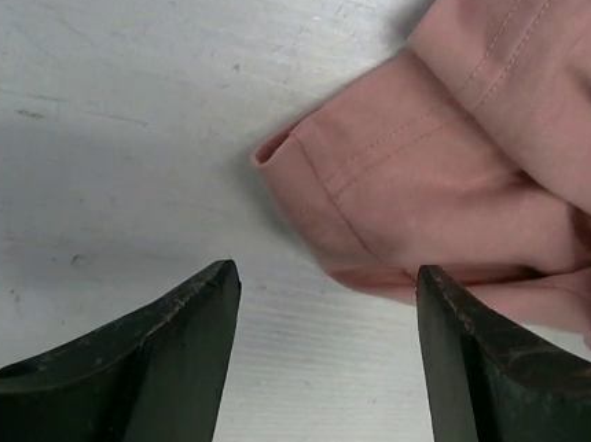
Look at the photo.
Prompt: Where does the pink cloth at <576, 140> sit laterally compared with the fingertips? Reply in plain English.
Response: With respect to the gripper tips, the lateral displacement of the pink cloth at <576, 140> is 7.2 centimetres right.

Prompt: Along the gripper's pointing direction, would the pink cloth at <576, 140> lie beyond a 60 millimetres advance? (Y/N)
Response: N

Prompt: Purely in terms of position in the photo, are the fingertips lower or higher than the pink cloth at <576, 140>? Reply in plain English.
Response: The fingertips are lower in the photo.

